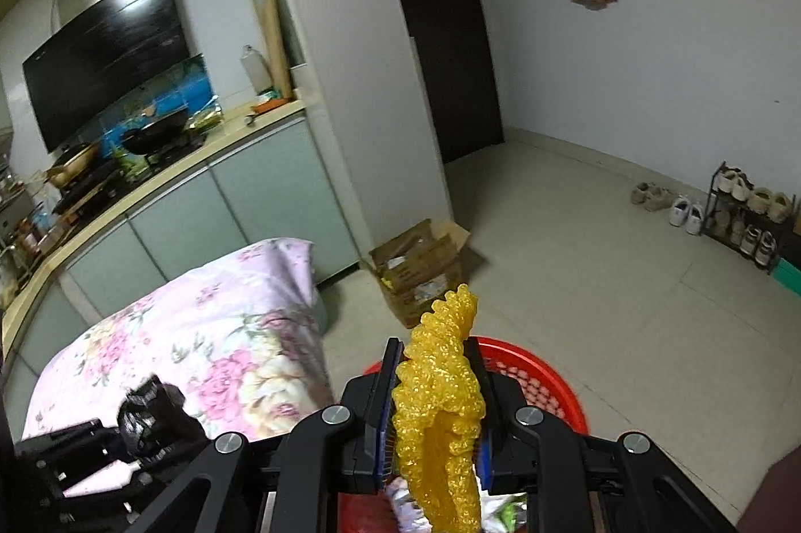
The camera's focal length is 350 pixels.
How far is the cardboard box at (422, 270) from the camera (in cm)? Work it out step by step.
True size ≈ 30.4 cm
Edge pixels: (383, 294), (461, 247)
Apparent size = sqrt((461 - 383)^2 + (294 - 247)^2) = 91 px
Distance = focal length * true size / apparent size = 350 * 30.4 / 91 = 116.9 cm
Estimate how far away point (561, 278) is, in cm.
124.4
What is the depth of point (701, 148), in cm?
123.0
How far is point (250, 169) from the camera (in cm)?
106.8
